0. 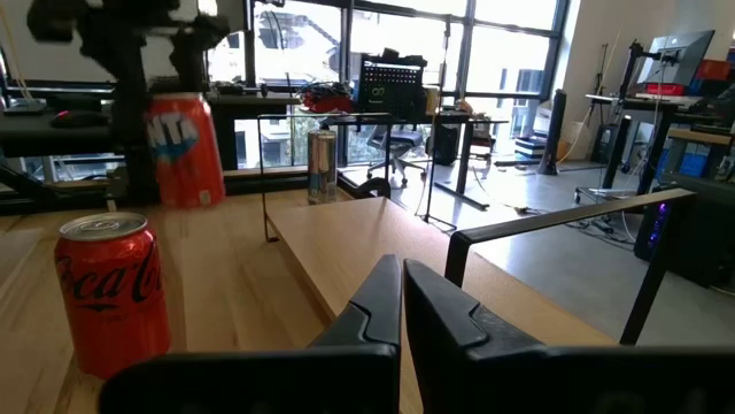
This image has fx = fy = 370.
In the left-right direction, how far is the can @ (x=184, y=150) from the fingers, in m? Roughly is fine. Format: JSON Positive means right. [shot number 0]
{"right_m": -0.21}
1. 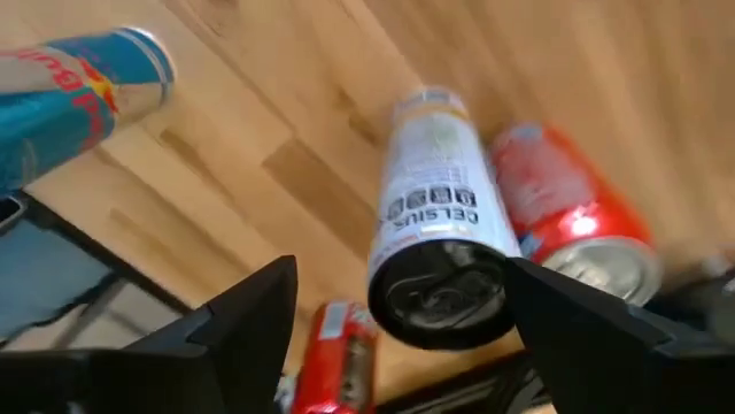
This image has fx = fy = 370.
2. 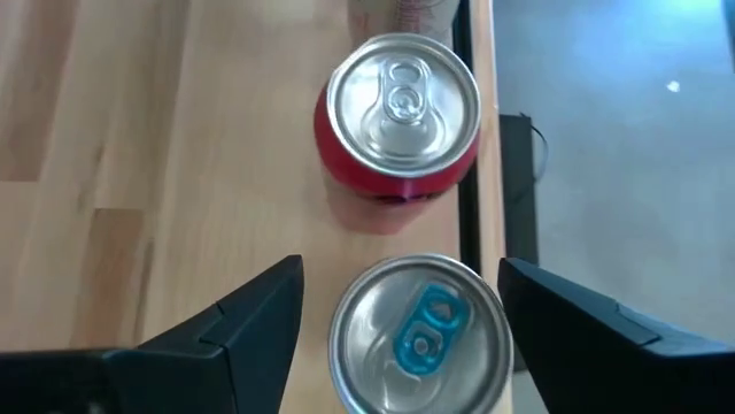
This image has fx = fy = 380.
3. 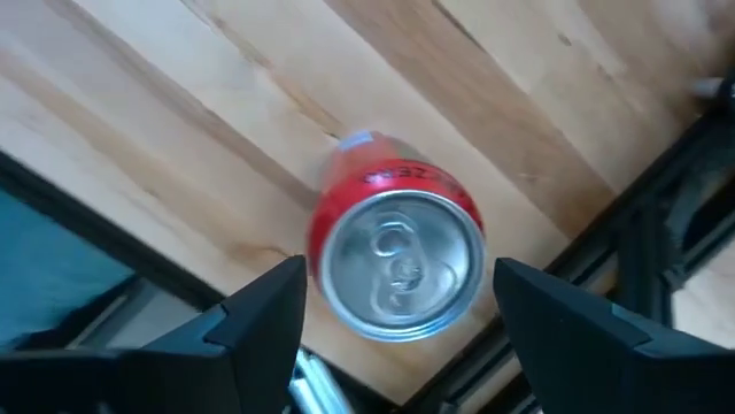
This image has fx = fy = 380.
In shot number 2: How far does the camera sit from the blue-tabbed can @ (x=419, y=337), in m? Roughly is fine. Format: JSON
{"estimate_m": 0.10}
